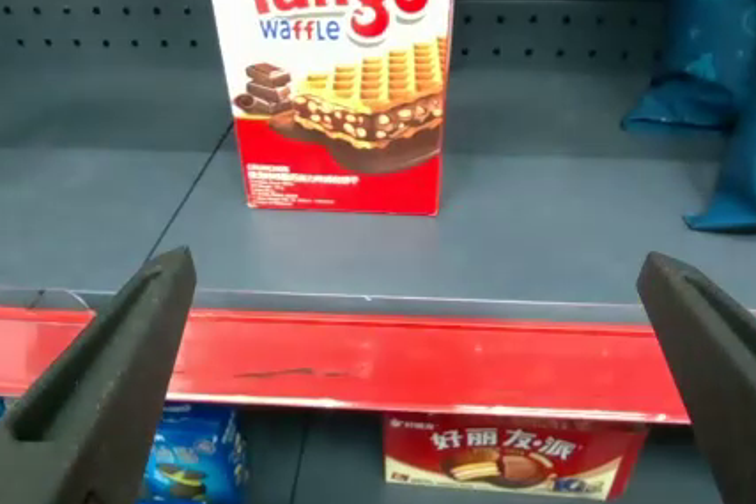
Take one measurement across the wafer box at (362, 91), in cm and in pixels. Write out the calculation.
Physical span: about 10.3 cm
Edges: (229, 91), (445, 91)
Span in the image = 445 - 229 = 216 px
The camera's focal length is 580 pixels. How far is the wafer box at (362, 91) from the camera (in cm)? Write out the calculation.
Distance = focal length * physical span / span in the image = 580 * 10.3 / 216 = 27.7 cm
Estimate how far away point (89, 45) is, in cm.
49.2
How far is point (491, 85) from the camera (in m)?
0.458
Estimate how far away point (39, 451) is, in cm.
7.2
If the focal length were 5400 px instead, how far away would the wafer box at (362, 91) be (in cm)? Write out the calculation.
Distance = focal length * physical span / span in the image = 5400 * 10.3 / 216 = 257.5 cm
